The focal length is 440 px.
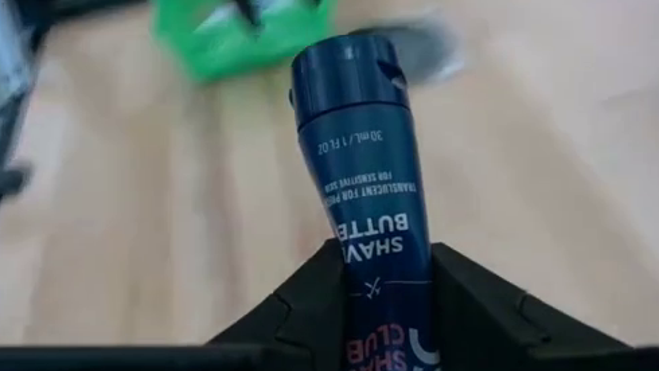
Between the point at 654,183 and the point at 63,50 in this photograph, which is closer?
the point at 654,183

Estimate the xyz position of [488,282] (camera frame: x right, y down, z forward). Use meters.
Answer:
(0.029, 0.018, 0.079)

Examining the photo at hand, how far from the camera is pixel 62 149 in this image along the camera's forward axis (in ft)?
1.21

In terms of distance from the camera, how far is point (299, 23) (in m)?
0.36

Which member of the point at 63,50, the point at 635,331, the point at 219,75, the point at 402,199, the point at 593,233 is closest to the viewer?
the point at 402,199

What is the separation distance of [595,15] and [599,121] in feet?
0.43

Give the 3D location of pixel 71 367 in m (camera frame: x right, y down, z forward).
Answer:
(-0.021, 0.015, 0.035)

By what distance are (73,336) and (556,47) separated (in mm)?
414

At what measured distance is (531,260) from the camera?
0.831 feet

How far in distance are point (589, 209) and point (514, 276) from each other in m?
0.07

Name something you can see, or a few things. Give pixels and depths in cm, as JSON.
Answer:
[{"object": "dark blue flat tube", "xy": [358, 167], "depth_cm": 9.2}]

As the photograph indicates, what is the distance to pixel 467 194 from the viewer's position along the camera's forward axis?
286 millimetres

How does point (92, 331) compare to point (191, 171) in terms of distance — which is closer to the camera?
point (92, 331)

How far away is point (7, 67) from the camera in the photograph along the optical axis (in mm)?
425

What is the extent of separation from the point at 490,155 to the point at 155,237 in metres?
0.24

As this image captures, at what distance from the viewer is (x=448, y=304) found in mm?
84

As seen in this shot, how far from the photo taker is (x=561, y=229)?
262 millimetres

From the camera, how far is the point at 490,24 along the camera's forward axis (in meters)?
0.39
